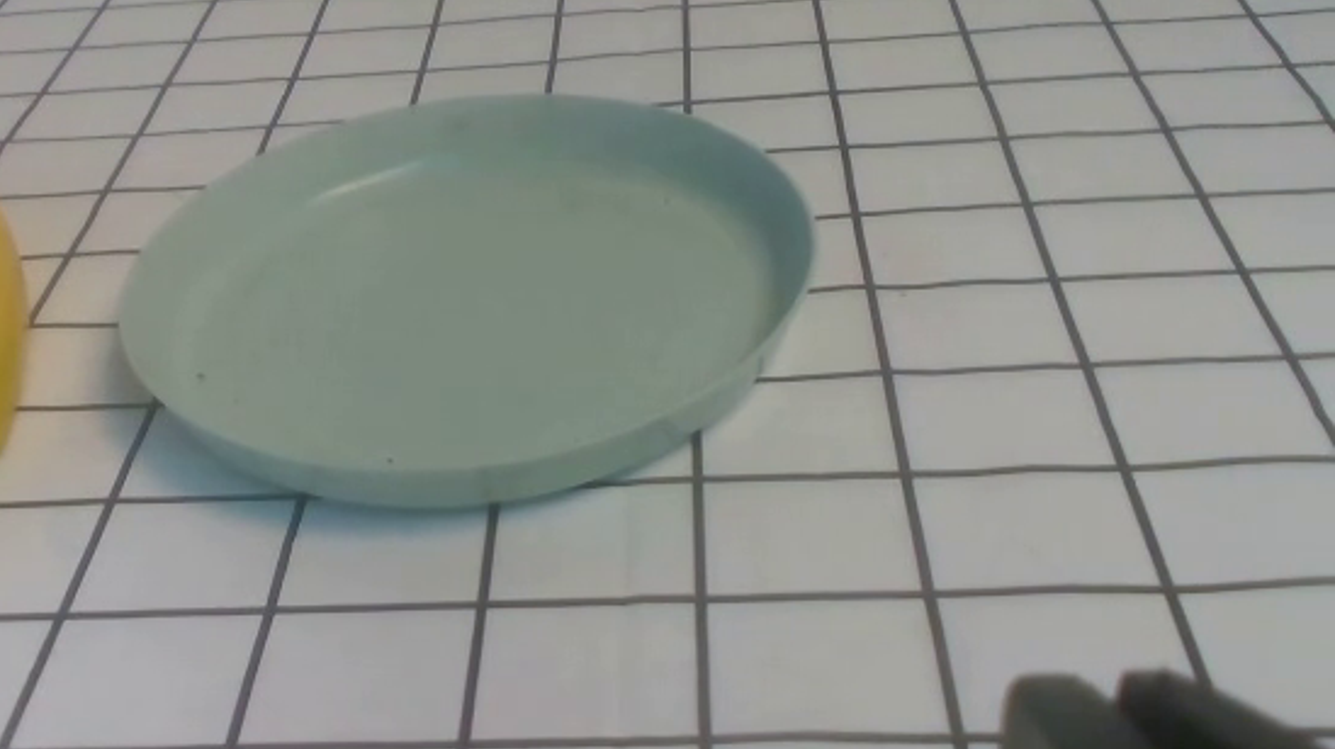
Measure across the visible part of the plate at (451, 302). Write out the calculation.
Real size ≈ 18.4 cm
Edge pixels: (126, 347), (810, 256)
Size in the image = sqrt((810 - 126)^2 + (347 - 256)^2) = 690 px
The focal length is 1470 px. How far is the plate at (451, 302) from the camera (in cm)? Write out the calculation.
Distance from the camera = focal length * real size / size in the image = 1470 * 18.4 / 690 = 39.2 cm
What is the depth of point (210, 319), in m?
0.417
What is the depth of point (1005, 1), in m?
0.550
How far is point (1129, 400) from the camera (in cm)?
36.6
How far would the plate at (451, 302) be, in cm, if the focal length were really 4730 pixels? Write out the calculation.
Distance from the camera = focal length * real size / size in the image = 4730 * 18.4 / 690 = 126.1 cm
